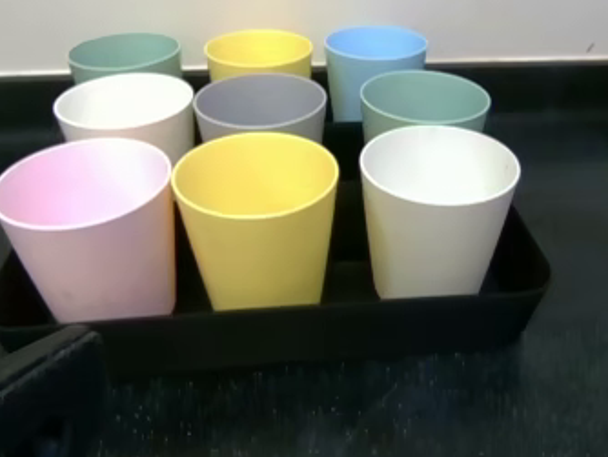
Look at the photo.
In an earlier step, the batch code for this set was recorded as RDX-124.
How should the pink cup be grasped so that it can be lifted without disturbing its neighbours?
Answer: Gently, by its rim from above
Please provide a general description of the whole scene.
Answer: Nine cups in pink, yellow, white, grey, green and blue are arranged in three rows, with a black tray holding them. The tray rests on a dark surface in front of a pale wall. Part of a dark object is visible at the lower left edge.
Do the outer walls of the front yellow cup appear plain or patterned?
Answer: Plain, without a pattern
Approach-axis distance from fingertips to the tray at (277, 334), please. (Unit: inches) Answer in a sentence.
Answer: Moving straight along its axis, the tool tip reaches the level of the tray at (277, 334) after 5.8 inches.
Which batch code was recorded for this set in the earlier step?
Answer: The recorded batch code was RDX-124.
